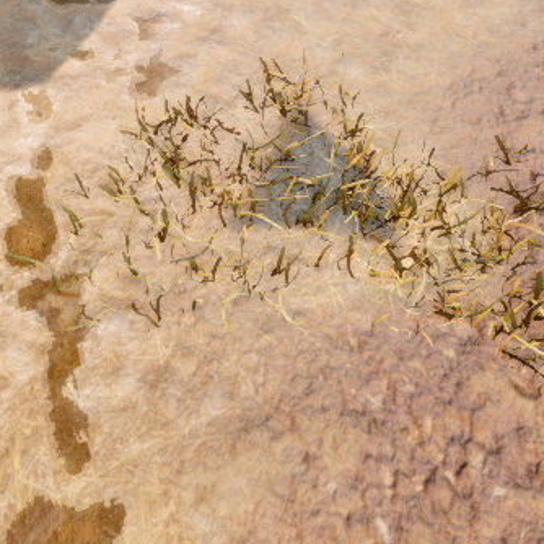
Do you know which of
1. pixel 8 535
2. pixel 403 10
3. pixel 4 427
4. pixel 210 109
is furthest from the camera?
pixel 403 10

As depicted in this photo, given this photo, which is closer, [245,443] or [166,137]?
[245,443]

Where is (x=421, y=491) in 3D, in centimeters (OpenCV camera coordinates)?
(83, 126, 342)

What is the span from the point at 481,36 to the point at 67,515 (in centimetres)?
547

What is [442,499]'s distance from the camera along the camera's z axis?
342cm

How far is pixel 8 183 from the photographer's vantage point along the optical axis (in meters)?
3.93

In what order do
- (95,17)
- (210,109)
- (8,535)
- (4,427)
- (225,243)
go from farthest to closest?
1. (95,17)
2. (210,109)
3. (225,243)
4. (4,427)
5. (8,535)

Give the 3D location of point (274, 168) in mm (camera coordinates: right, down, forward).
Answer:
(-3, -867, 4265)

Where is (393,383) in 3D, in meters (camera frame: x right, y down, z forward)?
(0.75, 0.70, 3.68)

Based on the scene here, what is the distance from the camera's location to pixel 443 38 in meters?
5.30

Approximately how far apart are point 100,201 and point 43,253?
60 cm

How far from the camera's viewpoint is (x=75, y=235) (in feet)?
12.2

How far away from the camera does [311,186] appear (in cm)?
408

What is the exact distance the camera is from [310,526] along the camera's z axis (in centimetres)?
324

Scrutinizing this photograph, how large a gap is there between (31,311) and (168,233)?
111cm

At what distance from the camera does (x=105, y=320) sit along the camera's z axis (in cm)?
355

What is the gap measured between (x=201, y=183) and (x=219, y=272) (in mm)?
704

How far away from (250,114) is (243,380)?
7.56 feet

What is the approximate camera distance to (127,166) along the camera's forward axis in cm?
412

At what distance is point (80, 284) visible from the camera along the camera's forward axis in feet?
11.9

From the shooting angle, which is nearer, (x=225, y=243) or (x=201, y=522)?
(x=201, y=522)

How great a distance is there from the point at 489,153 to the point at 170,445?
3.45m

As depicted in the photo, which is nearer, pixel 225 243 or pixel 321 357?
pixel 321 357
